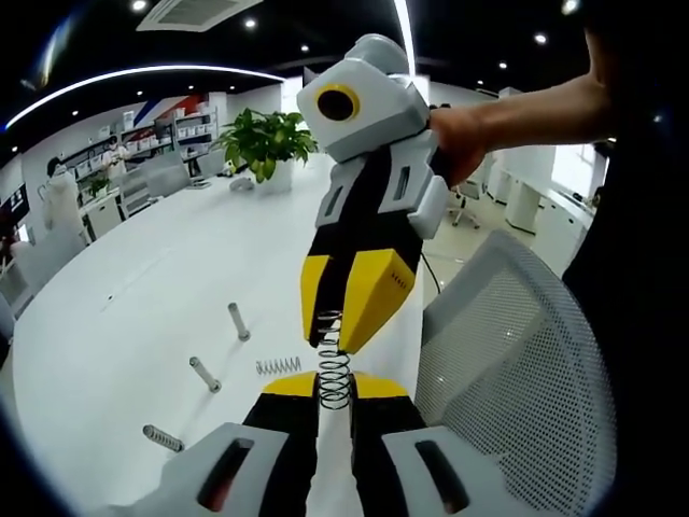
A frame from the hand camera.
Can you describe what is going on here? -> Two grippers with yellow tips are holding a coil spring between them above a white table, and a person's hand is on the upper one. Other small metal parts lie or stand on the table near a leafy plant. Behind them is an office with shelves, people and a dark ceiling with bright lights.
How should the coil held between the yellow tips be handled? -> Grip gently, without bending or crushing it.
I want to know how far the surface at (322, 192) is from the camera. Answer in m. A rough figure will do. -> 0.80 metres
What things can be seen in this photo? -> Two grippers with yellow tips, metal springs, small metal posts, a potted plant, a white table, a mesh chair back, shelves and people.
